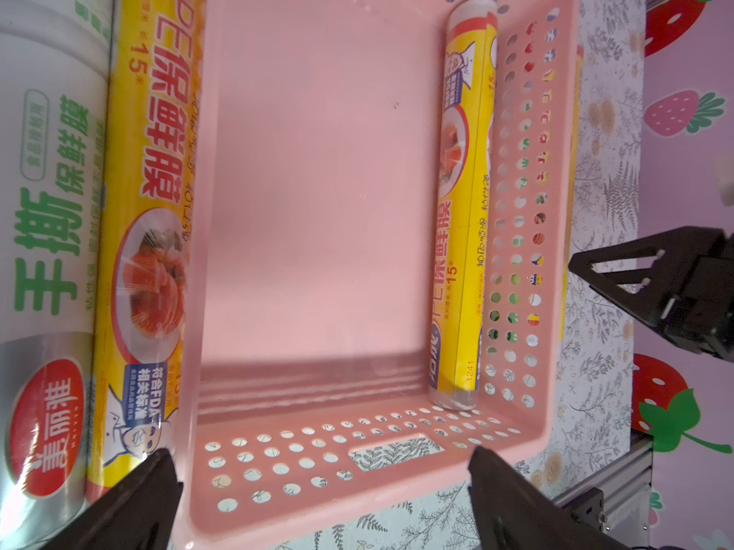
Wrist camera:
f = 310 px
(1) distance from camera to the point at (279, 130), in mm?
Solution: It's roughly 203 mm from the lens.
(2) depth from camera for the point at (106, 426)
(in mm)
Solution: 123 mm.
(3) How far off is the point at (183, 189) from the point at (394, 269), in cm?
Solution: I'd say 16.5 cm.
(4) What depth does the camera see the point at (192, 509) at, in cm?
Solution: 11.6 cm, roughly.
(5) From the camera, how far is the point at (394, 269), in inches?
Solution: Approximately 10.2 in.
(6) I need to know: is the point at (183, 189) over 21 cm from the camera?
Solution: no
